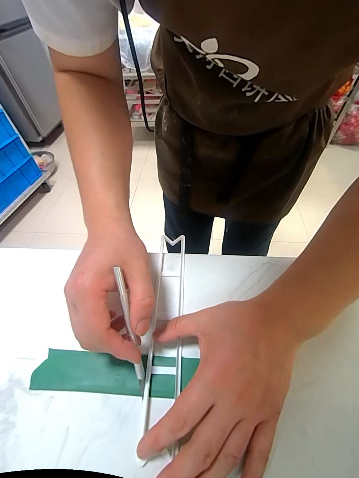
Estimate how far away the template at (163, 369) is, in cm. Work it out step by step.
Opposite edges: (161, 237), (143, 436)
Real size across the view ≈ 24.0 cm
Apparent size = √((161 − 143)² + (436 − 237)²) = 200 px
Focal length ≈ 210 px
Depth = focal length × real size / apparent size = 210 × 24.0 / 200 = 25.2 cm
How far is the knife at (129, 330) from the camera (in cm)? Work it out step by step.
Opposite edges: (115, 266), (143, 395)
Real size across the view ≈ 12.6 cm
Apparent size = √((143 − 115)² + (395 − 266)²) = 132 px
Depth = focal length × real size / apparent size = 210 × 12.6 / 132 = 20.0 cm
